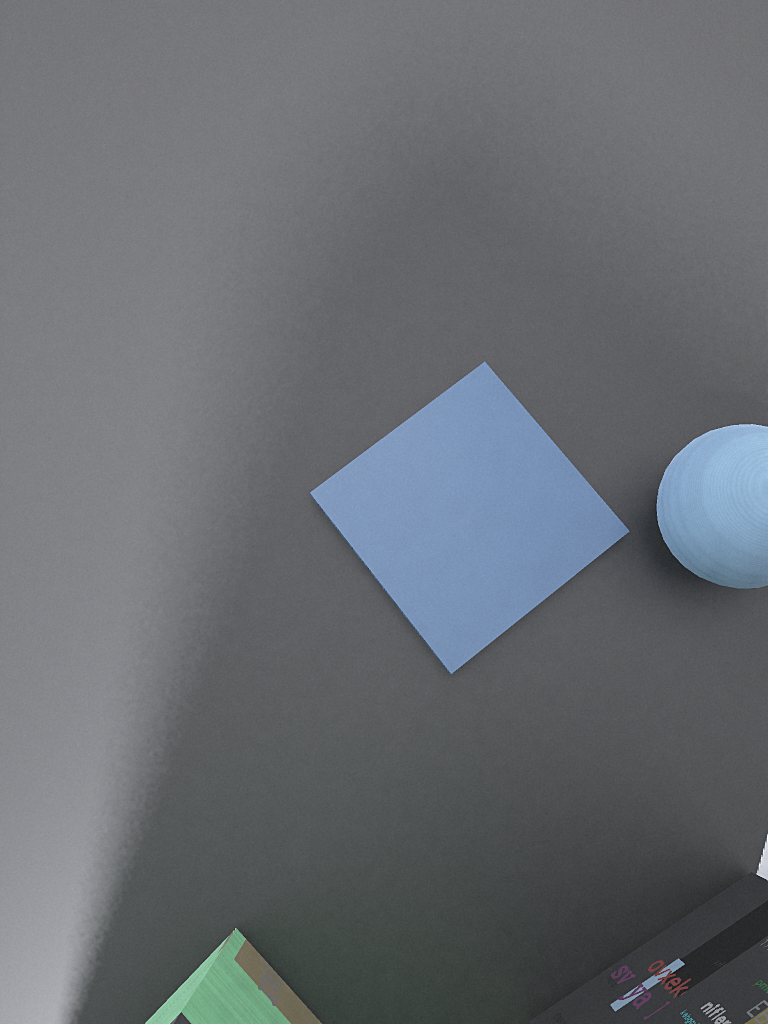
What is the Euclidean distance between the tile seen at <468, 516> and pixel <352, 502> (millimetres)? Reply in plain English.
The real-world distance between the tile seen at <468, 516> and pixel <352, 502> is approximately 28 mm.
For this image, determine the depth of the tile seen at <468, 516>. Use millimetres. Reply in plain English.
The tile seen at <468, 516> appears at a camera distance of 202 mm.
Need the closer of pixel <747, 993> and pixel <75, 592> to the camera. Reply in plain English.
Of pixel <747, 993> and pixel <75, 592>, the shallower in depth is pixel <747, 993>.
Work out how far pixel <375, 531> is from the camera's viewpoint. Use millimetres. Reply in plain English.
The estimated depth of pixel <375, 531> from the camera is 201 mm.
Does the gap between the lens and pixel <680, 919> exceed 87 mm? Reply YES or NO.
YES
